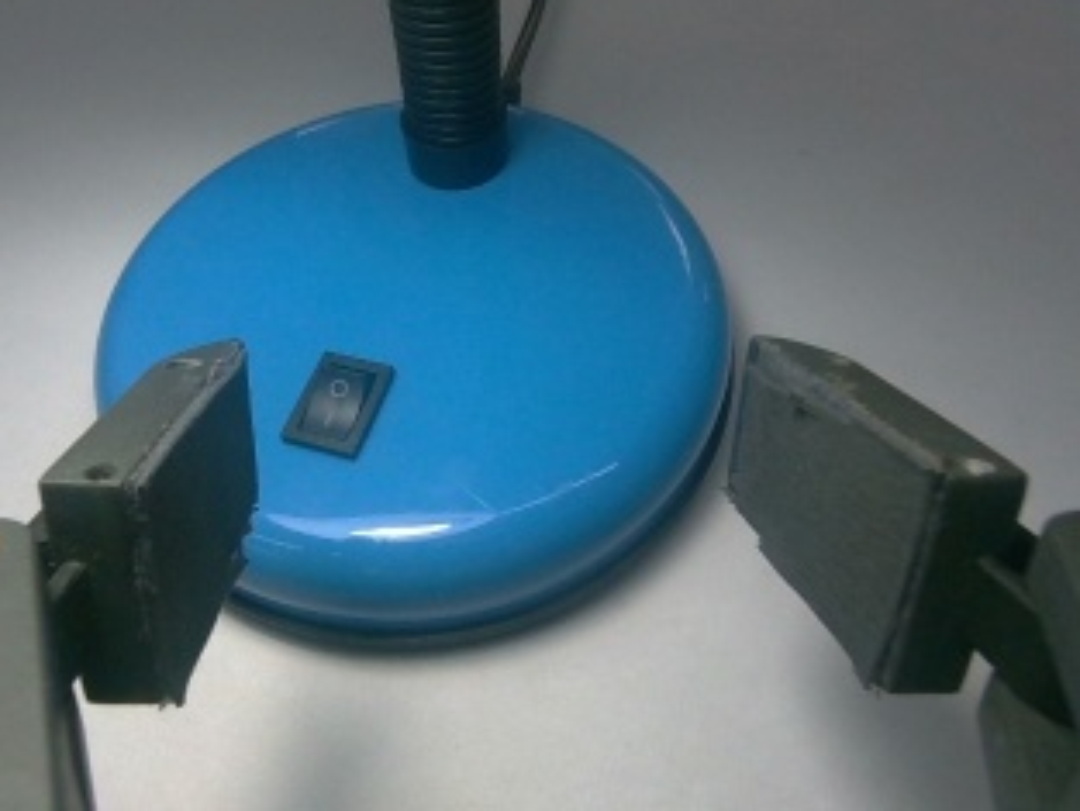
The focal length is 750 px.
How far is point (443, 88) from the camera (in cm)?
15.8
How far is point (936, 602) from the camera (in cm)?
7.2
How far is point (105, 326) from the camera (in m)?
0.16
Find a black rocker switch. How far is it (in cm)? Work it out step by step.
Pixel: (336, 405)
Endpoints: (303, 387), (369, 418)
Size in pixels = sqrt((369 - 303)^2 + (418 - 387)^2) = 73 px
Real size: about 1.5 cm
Depth = focal length * real size / size in pixels = 750 * 1.5 / 73 = 15.4 cm
